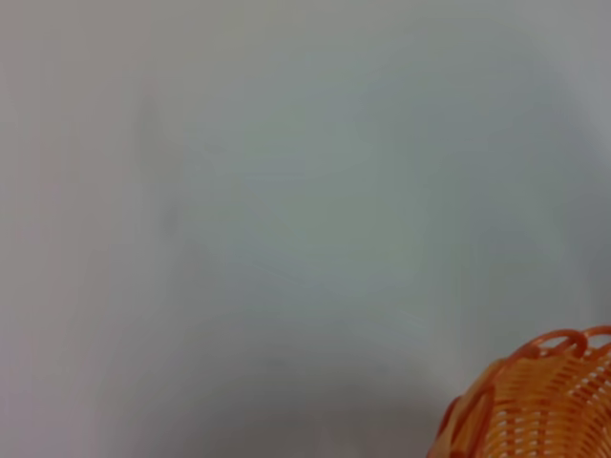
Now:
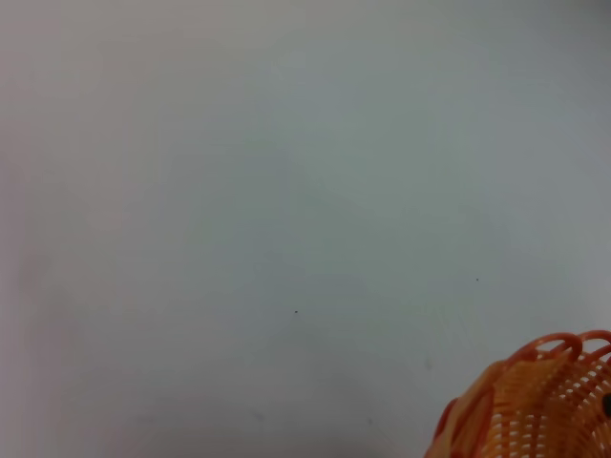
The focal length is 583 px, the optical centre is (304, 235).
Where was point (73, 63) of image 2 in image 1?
[203, 24]
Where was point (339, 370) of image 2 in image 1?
[456, 328]
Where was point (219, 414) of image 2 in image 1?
[337, 361]
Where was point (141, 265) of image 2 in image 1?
[266, 217]
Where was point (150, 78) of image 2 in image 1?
[274, 38]
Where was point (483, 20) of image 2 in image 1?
out of view
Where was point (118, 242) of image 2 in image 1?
[245, 195]
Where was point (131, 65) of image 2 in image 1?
[257, 25]
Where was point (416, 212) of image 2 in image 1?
[541, 173]
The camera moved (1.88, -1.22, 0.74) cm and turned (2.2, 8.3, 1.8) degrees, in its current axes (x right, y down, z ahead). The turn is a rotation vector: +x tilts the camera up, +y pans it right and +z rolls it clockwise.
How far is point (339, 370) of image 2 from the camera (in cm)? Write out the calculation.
Same point in image 1: (456, 328)
Lens distortion: small
With the camera's turn undone = (456, 328) rotated by (-2.2, -8.3, -1.8) degrees = (372, 345)
Disparity in x = 372 - 339 = 33 px
Pixels from centre = 372 - 304 = 68 px
Depth = (focal length * move right - pixels from centre * move ahead) / disparity = (583 * 1.88 - 68 * 0.74) / 33 = (1096.04 - 50.32) / 33 = 1045.72 / 33 = 31.7 cm
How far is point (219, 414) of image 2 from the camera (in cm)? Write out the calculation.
Same point in image 1: (337, 361)
Lens distortion: small
With the camera's turn undone = (337, 361) rotated by (-2.2, -8.3, -1.8) degrees = (257, 385)
Disparity in x = 257 - 219 = 38 px
Pixels from centre = 257 - 304 = -47 px
Depth = (focal length * move right - pixels from centre * move ahead) / disparity = (583 * 1.88 - (-47) * 0.74) / 38 = (1096.04 - (-34.78)) / 38 = 1130.82 / 38 = 29.8 cm
